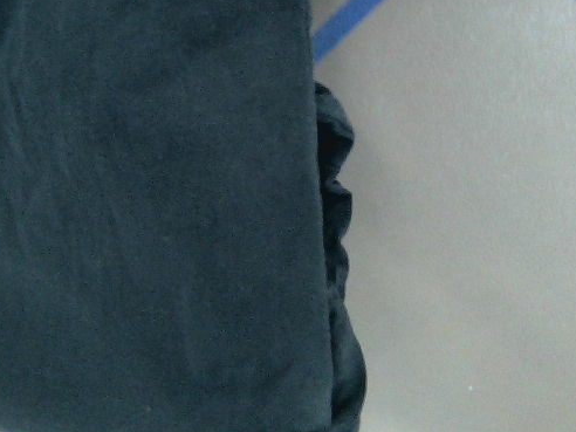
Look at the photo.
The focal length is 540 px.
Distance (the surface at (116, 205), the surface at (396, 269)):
14.6 cm
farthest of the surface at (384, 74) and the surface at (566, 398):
the surface at (566, 398)
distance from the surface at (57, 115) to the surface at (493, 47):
17.5 cm
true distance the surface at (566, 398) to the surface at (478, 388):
5.6 cm
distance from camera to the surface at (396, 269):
28.2 cm
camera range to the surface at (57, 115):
20.1 cm
